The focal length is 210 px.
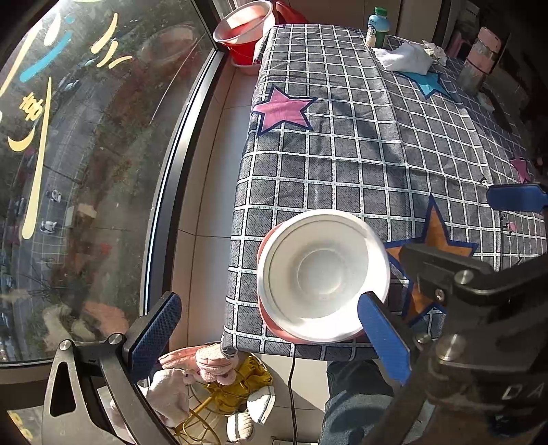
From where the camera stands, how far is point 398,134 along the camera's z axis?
0.809ft

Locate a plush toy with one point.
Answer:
(212,369)

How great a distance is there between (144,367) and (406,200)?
303 mm

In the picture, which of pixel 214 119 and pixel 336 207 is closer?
pixel 336 207

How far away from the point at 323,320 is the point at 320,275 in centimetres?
4.9

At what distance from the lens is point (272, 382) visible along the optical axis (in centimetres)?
66.7

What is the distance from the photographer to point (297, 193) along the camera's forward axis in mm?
261

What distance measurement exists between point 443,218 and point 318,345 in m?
0.24

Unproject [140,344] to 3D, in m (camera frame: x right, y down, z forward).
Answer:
(-0.054, 0.047, 0.066)

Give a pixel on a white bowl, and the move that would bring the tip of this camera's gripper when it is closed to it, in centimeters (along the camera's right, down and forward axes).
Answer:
(322,277), offset (5.7, 1.5, 8.8)

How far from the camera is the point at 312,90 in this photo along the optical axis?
29.1 centimetres

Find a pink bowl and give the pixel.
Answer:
(270,325)

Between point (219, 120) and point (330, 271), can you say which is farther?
point (219, 120)

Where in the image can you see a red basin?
[245,30]

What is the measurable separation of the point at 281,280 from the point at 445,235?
231 mm

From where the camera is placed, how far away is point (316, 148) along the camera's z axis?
10.58 inches

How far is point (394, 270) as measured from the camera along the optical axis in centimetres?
22.1

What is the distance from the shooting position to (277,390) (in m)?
0.70

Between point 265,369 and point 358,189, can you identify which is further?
point 265,369

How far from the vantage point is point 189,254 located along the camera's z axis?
0.86 metres

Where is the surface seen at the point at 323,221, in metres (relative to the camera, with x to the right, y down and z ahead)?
(0.052, -0.010, 0.199)
